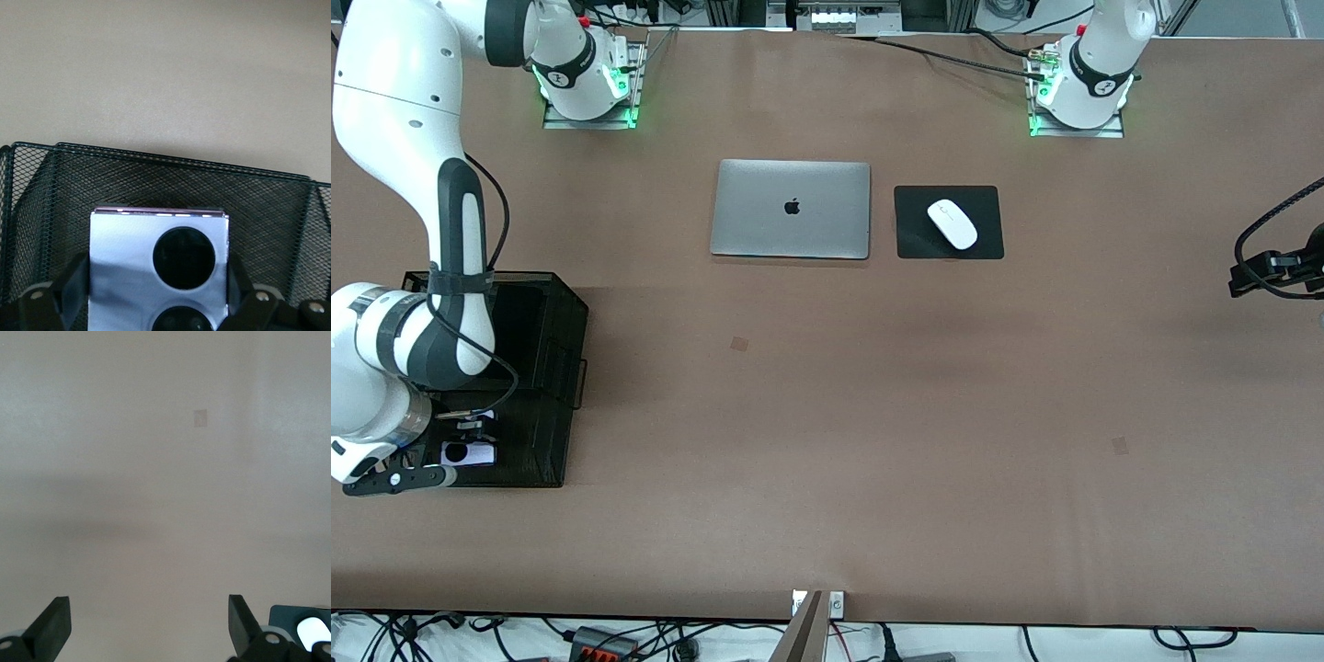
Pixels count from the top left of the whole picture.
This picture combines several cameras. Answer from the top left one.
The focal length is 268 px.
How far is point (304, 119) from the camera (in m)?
0.257
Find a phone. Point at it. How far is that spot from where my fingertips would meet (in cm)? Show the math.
Where the fingertips would meet: at (160, 263), depth ≈ 16.4 cm
Phone: at (162, 266), depth ≈ 14.0 cm
Forward = object depth - fingertip depth = 14.0 - 16.4 = -2.4 cm
Right of the fingertips ≈ 0.3 cm
Down from the fingertips ≈ -0.7 cm
Straight-line distance = √(forward² + right² + down²) = √((-2.4)² + 0.3² + (-0.7)²) = 2.5 cm
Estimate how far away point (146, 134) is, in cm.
25.0
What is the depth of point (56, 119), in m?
0.244
